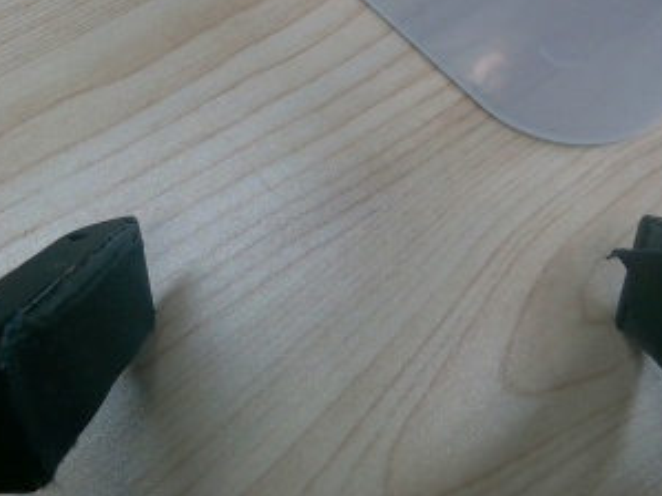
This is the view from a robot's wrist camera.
range to point column 618, row 379: 9.3 centimetres
range to point column 525, row 368: 9.4 centimetres
range to point column 364, row 158: 11.2 centimetres
range to point column 67, row 346: 6.4 centimetres
range to point column 468, row 426: 9.0 centimetres
range to point column 204, row 136: 11.5 centimetres
straight-line distance point column 204, row 136 to point column 67, row 346: 6.4 centimetres
sensor-to-point column 145, row 76 distance: 12.1 centimetres
